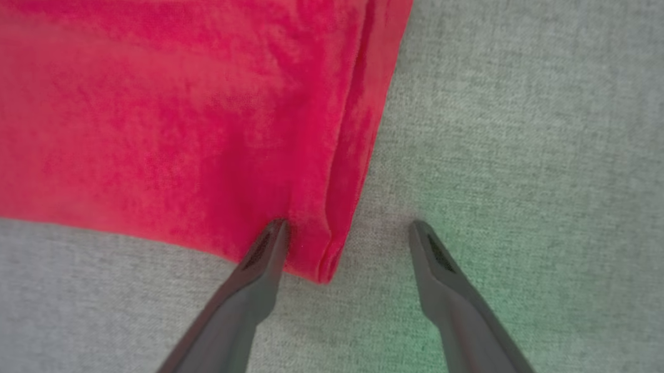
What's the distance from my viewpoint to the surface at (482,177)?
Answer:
Roughly 9.8 cm
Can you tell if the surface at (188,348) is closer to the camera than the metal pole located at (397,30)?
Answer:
I don't see a metal pole.
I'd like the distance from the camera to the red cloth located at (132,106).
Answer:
Roughly 9.4 cm
